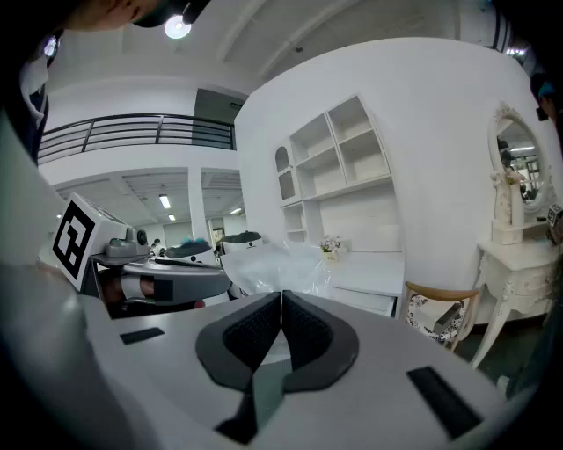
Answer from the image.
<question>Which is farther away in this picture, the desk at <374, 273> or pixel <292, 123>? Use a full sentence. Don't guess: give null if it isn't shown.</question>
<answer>Given the desk at <374, 273> and pixel <292, 123>, the farther one from the lens is pixel <292, 123>.</answer>
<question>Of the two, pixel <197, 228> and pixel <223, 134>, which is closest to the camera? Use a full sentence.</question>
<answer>Between pixel <197, 228> and pixel <223, 134>, the one that comes first in depth is pixel <197, 228>.</answer>
